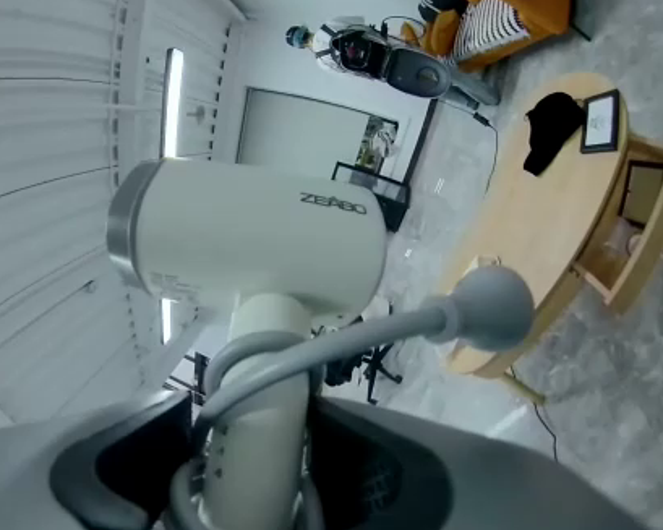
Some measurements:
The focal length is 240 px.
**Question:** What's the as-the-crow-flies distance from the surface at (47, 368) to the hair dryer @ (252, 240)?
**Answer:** 2.81 m

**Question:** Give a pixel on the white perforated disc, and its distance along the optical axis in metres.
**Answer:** white perforated disc not visible

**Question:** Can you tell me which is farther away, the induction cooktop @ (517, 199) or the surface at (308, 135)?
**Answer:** not in view

